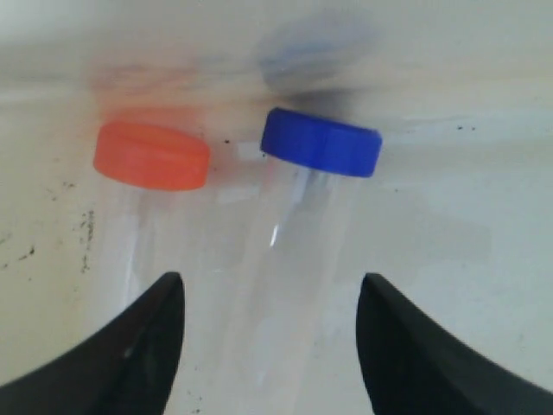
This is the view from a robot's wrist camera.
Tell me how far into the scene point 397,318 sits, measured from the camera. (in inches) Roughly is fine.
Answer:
About 4in.
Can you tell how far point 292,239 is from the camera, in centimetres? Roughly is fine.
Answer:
About 14cm.
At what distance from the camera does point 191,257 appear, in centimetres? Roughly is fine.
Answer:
About 15cm.
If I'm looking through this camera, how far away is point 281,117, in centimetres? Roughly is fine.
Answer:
About 12cm.
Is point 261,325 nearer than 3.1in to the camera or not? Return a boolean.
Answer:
False
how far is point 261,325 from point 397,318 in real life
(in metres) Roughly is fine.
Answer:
About 0.07m.
